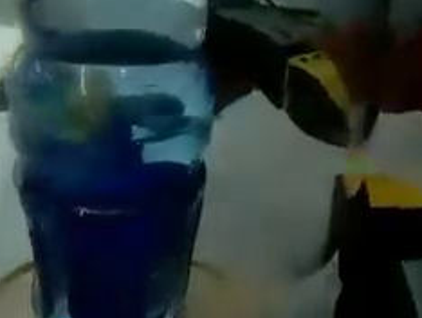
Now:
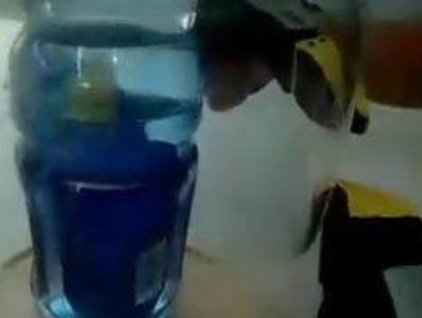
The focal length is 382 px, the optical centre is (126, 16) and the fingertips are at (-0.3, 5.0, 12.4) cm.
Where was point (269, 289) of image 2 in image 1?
[275, 306]
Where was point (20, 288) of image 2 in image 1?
[21, 303]
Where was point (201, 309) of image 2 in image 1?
out of view
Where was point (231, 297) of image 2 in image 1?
[237, 312]
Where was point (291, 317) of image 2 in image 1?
out of view
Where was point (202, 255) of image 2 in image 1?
[208, 269]
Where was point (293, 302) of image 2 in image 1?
out of view
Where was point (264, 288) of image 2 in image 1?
[269, 304]
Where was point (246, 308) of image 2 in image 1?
out of view
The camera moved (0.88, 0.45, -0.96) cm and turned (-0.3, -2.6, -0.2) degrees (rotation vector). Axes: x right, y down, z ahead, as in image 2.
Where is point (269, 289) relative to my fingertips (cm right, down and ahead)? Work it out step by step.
Match in image 1: (275, 306)
Lens distortion: too large to triangulate
Depth by eye ≈ 17.7 cm
Right of the camera ≈ 8.8 cm
Down from the camera ≈ 16.7 cm
From the fingertips = (right, down, depth) − fingertips = (8.8, 16.7, 17.7) − (-0.3, 5.0, 12.4) = (9.1, 11.7, 5.3) cm
Between the fingers? no
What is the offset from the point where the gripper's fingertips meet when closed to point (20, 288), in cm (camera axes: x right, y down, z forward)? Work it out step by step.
Match in image 1: (21, 303)
Lens distortion: too large to triangulate
Depth by eye ≈ 16.6 cm
Right of the camera ≈ -5.8 cm
Down from the camera ≈ 15.0 cm
From the fingertips = (right, down, depth) − fingertips = (-5.8, 15.0, 16.6) − (-0.3, 5.0, 12.4) = (-5.5, 10.0, 4.2) cm
Between the fingers? no
